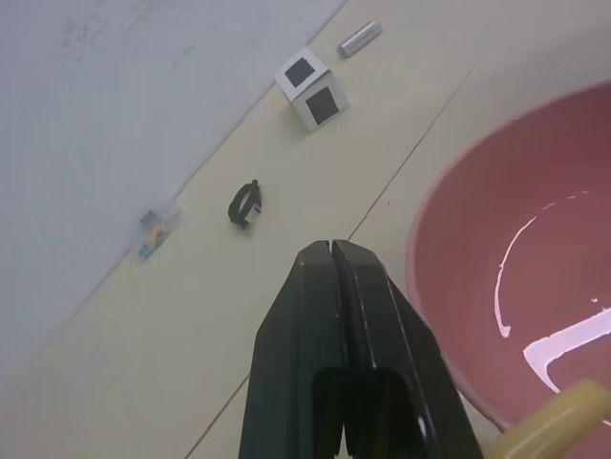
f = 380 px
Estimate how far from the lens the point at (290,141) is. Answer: ~57.4 cm.
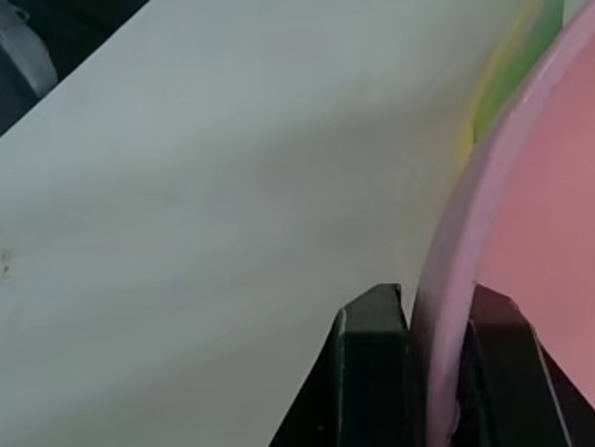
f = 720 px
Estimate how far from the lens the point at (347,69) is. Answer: ~29.0 cm.
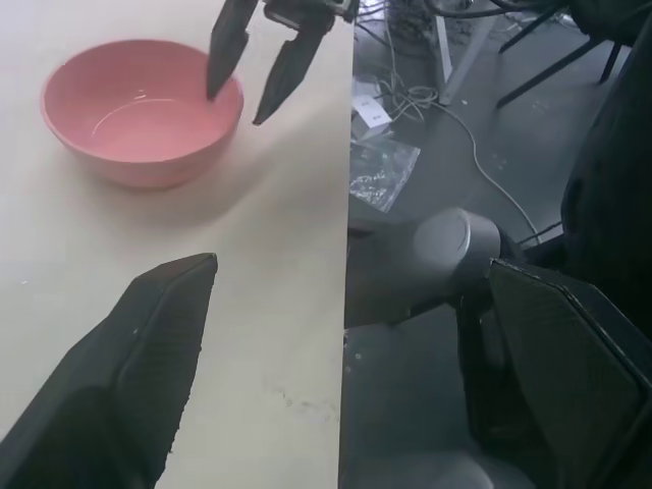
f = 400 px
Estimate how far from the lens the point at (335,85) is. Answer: ~38.6 cm.
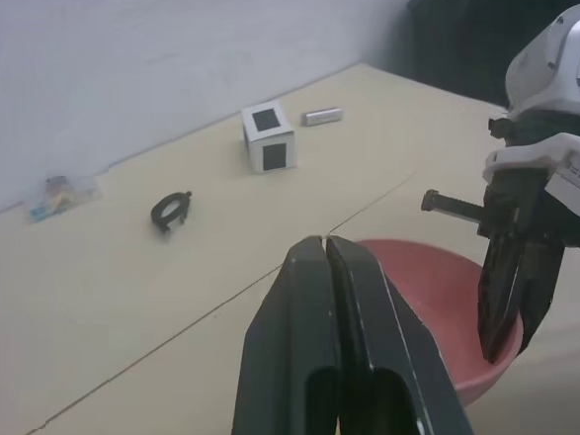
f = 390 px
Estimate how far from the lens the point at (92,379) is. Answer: ~37.1 cm.
